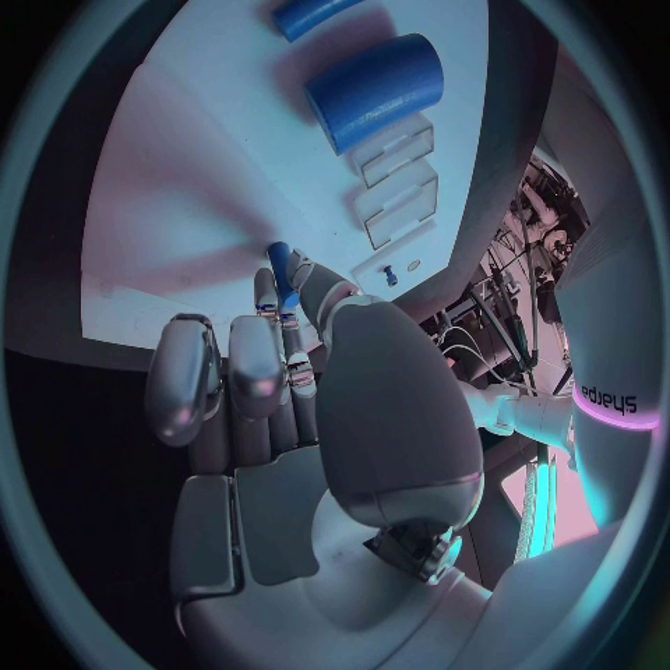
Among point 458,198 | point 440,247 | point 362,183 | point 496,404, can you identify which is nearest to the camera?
point 362,183

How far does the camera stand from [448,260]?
0.985ft

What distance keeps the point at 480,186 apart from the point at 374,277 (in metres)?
0.170

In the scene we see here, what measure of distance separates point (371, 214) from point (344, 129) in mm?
73

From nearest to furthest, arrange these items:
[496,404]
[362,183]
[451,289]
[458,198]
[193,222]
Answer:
1. [193,222]
2. [362,183]
3. [458,198]
4. [496,404]
5. [451,289]

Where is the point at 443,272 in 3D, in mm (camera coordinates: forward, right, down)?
(344, 235, -101)

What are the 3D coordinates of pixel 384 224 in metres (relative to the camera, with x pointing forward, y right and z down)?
(0.146, 0.046, -0.074)

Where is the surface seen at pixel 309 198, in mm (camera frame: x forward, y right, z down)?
(120, -15, -76)

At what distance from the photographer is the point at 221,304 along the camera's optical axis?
17.4 centimetres

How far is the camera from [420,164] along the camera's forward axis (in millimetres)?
105

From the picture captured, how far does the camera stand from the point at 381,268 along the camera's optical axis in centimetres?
22.6

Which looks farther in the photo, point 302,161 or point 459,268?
point 459,268

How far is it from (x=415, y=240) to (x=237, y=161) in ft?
0.627

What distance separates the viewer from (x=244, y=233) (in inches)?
4.79

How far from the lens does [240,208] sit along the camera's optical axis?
0.104m

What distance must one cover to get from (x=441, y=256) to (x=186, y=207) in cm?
33.3

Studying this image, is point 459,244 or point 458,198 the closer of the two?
point 458,198

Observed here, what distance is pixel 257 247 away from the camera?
13.8cm

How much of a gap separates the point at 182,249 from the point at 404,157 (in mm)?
161

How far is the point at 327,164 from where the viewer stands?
103 mm

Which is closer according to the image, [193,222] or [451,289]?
[193,222]

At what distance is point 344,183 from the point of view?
0.391ft
